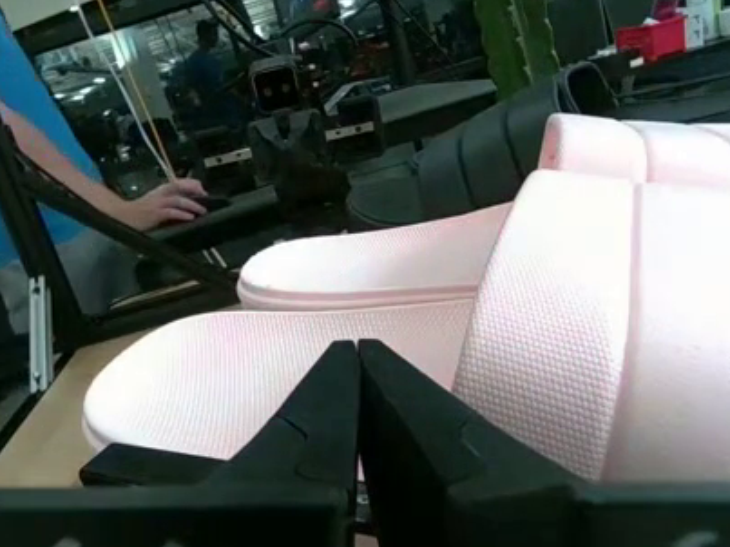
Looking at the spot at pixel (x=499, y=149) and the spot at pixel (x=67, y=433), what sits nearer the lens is the spot at pixel (x=499, y=149).
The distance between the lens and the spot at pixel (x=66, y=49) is 349.4 cm.
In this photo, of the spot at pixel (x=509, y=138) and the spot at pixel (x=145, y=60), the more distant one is the spot at pixel (x=145, y=60).
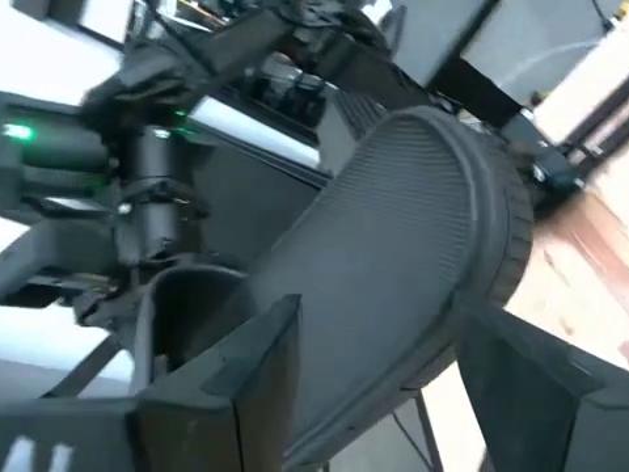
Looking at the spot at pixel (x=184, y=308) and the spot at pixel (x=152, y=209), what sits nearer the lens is the spot at pixel (x=184, y=308).
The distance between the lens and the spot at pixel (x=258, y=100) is 377.9 cm.
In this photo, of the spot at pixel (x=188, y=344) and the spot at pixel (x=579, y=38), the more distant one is the spot at pixel (x=579, y=38).
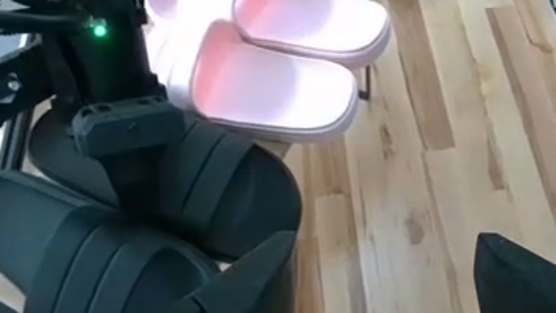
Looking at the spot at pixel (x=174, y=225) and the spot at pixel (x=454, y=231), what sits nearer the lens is the spot at pixel (x=174, y=225).
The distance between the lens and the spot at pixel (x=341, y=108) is 44.6 cm.
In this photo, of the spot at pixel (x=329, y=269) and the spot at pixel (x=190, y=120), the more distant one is the spot at pixel (x=329, y=269).
